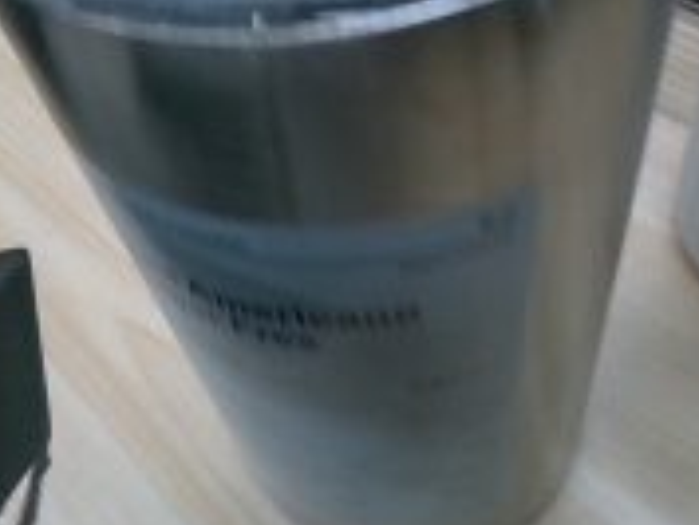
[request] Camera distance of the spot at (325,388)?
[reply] Approx. 0.135 metres
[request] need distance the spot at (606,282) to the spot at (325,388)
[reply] Approx. 0.052 metres
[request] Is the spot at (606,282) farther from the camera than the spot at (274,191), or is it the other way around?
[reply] The spot at (606,282)
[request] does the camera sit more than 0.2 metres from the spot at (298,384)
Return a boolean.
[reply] False
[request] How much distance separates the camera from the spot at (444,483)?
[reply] Approx. 0.164 metres
